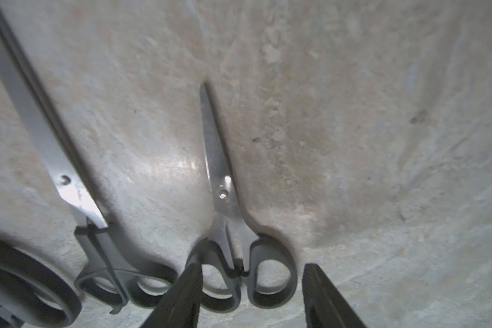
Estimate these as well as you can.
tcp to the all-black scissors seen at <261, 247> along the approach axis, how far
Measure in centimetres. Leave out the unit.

1.0

